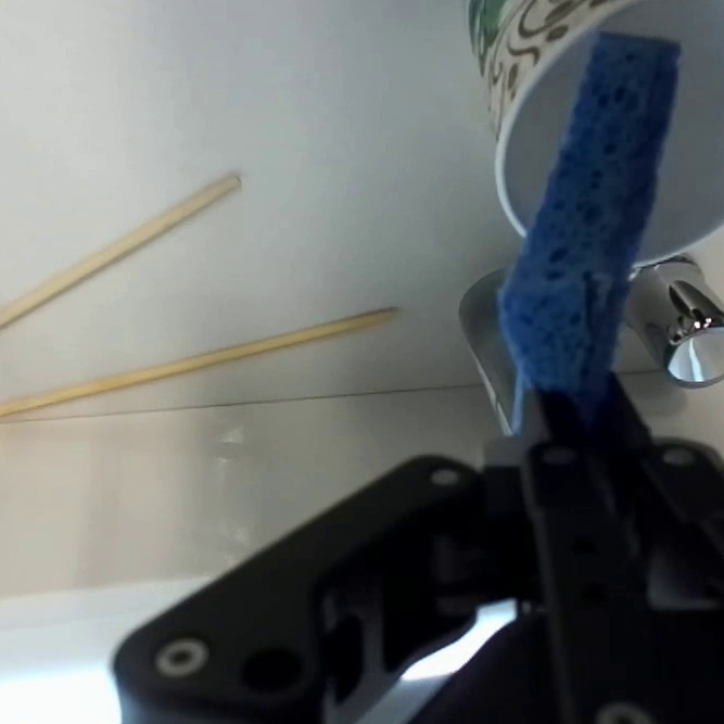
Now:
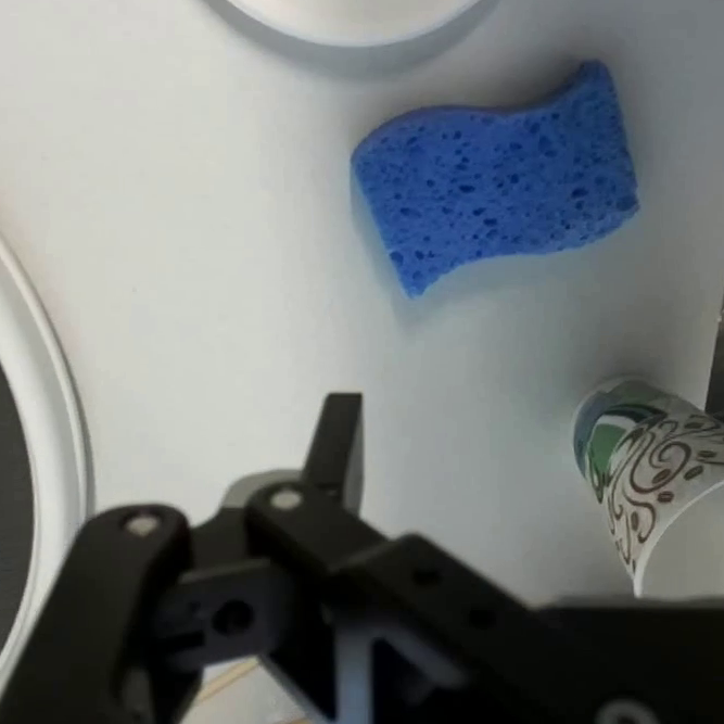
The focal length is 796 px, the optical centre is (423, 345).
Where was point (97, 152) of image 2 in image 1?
out of view
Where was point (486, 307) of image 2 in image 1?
out of view
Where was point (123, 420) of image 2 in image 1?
out of view
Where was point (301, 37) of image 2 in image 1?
out of view
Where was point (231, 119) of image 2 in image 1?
out of view
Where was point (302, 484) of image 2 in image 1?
on the gripper
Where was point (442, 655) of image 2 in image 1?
on the gripper
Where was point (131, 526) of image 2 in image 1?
on the gripper
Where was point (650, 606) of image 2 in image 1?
on the gripper
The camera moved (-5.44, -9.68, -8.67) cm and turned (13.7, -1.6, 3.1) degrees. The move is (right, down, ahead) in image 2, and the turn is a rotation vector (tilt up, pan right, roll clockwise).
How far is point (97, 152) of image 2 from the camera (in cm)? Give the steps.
In image 1: out of view, so can't triangulate
Depth ≈ 31.3 cm
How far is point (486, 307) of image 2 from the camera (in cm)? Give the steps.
In image 1: out of view, so can't triangulate
Depth ≈ 37.4 cm
